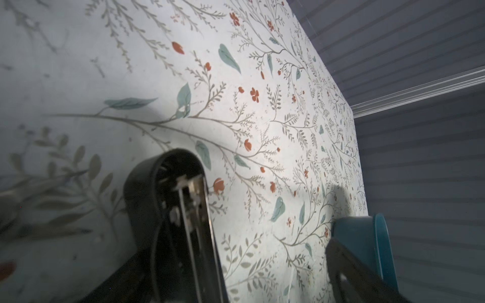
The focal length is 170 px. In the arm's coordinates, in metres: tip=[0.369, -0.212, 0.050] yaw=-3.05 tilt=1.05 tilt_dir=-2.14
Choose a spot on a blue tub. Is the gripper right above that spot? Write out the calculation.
Blue tub: at (361, 232)
Going straight down, the gripper lands at: (201, 240)
Error right in the picture ≈ 0.264 m
Error up in the picture ≈ -0.018 m, after correcting for the viewing angle (in raw pixels, the point is above the landing spot)
Picture right, in the arm's axes = (cos(yaw), sin(yaw)) = (cos(-3.05), sin(-3.05)) = (-0.996, -0.091)
Picture up, in the arm's axes = (-sin(yaw), cos(yaw)) = (0.091, -0.996)
Move = error right * picture right + error up * picture up = 0.264 * (-0.996, -0.091) + (-0.018) * (0.091, -0.996) = (-0.265, -0.006) m
New position = tip + move = (0.369, -0.212) + (-0.265, -0.006) = (0.104, -0.218) m
Distance to move = sqrt((-0.265)^2 + (-0.006)^2) = 0.265 m
Lined up (within 0.02 m)? 0.265 >= 0.02, so no
